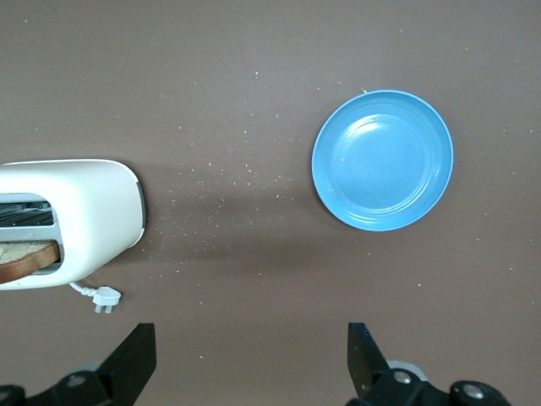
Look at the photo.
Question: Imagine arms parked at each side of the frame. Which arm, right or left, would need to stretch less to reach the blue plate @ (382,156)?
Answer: Right.

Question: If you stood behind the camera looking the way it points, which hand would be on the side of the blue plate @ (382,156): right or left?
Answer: Right.

